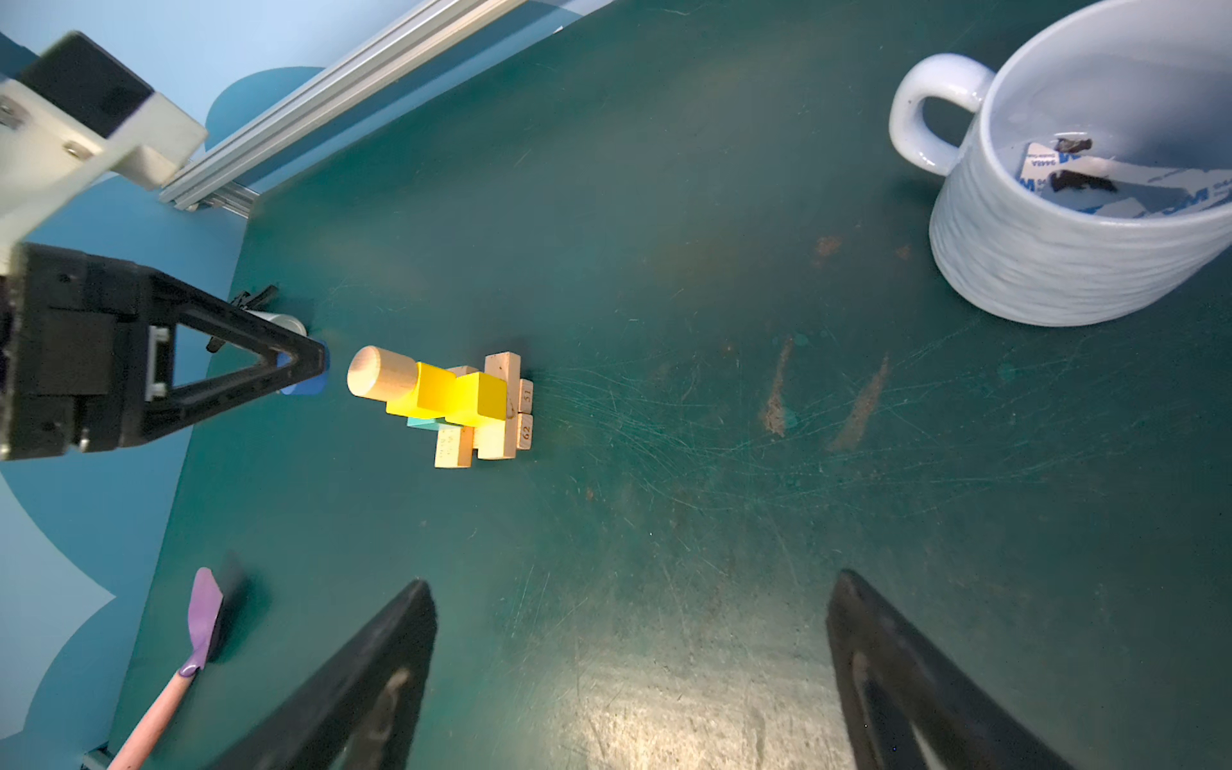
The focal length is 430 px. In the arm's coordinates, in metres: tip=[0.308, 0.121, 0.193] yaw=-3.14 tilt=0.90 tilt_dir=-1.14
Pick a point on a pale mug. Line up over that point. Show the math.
Pale mug: pixel (1123, 73)
Going straight down, the gripper lands at: (761, 542)
Error right in the image ≈ 0.176 m
Error up in the image ≈ 0.179 m
Image right, in the arm's axes = (cos(yaw), sin(yaw)) = (cos(-3.14), sin(-3.14)) = (-1.000, -0.002)
Image up, in the arm's axes = (-sin(yaw), cos(yaw)) = (0.002, -1.000)
Move = error right * image right + error up * image up = 0.176 * (-1.000, -0.002) + 0.179 * (0.002, -1.000) = (-0.176, -0.179) m
Goal = tip + move = (0.308, 0.121) + (-0.176, -0.179) = (0.132, -0.058) m
Distance to move = sqrt((-0.176)^2 + (-0.179)^2) = 0.251 m
Lined up before moving (within 0.02 m)? 0.251 >= 0.02, so no
